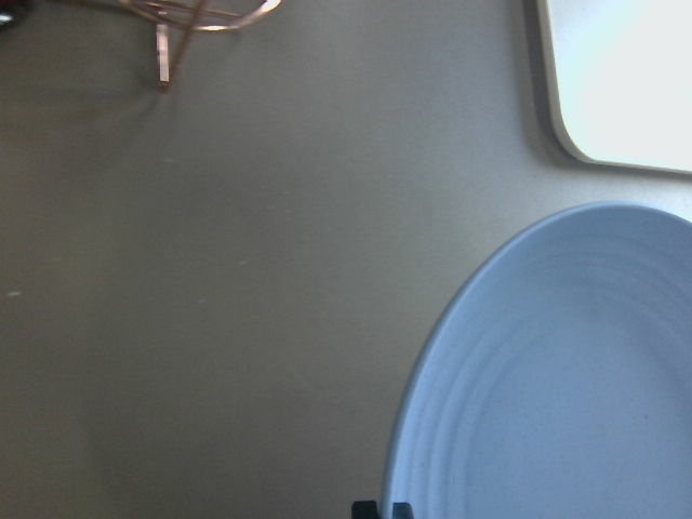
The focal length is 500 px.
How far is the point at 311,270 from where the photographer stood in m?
0.282

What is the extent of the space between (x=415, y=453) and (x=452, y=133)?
0.229 metres

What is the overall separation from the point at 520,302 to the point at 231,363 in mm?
146

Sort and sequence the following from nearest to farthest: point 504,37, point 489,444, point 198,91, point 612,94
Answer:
point 489,444
point 198,91
point 504,37
point 612,94

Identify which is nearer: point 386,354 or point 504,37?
point 386,354

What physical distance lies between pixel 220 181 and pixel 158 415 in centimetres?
12.3

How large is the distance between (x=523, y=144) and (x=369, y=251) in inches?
5.97

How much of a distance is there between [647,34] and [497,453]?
0.418 meters

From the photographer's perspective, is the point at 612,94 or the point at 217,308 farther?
the point at 612,94

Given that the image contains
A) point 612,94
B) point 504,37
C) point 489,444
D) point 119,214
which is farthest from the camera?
point 612,94

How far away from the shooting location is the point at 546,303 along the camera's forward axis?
0.198 metres

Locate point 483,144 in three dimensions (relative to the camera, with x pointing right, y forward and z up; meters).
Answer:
(0.094, 0.345, 0.081)

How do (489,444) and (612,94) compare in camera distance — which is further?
(612,94)

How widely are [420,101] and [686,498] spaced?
0.255 m

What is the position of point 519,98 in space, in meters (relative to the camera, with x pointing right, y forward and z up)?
(0.125, 0.364, 0.119)

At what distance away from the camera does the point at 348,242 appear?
29.2 cm

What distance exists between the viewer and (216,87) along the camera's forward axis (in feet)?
0.909

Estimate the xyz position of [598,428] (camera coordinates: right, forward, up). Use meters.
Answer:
(0.103, 0.205, -0.068)

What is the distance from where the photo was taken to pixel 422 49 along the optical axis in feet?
1.097

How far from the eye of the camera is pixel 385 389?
28.9cm

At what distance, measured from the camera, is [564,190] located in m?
0.372

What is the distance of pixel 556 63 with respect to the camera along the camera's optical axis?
36.8 centimetres

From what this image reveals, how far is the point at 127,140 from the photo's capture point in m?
0.255
